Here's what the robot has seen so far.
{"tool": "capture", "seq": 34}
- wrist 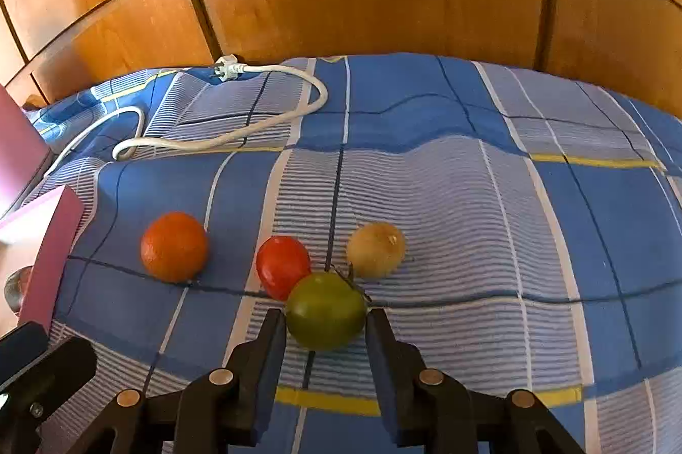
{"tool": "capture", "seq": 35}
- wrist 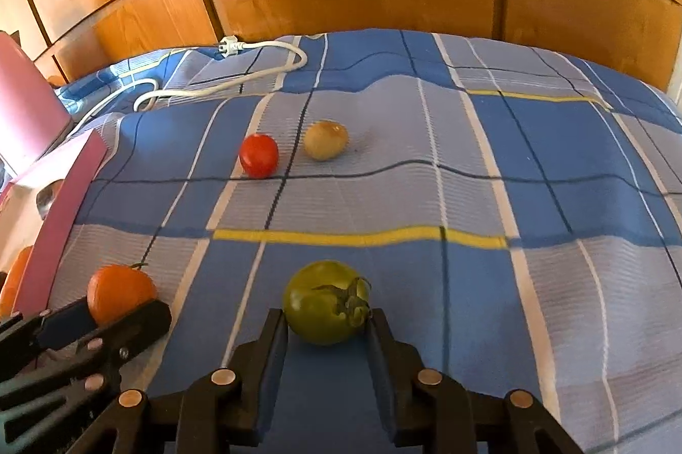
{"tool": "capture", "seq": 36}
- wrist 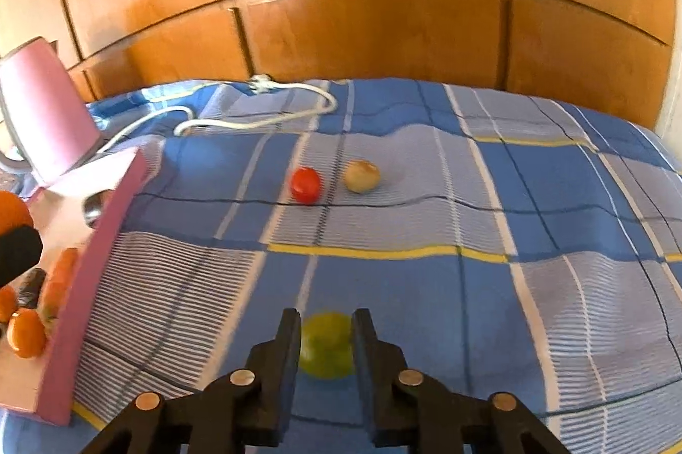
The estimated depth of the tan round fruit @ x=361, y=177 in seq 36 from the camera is 0.230 m.
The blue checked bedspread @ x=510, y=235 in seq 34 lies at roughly 0.142 m from the camera.
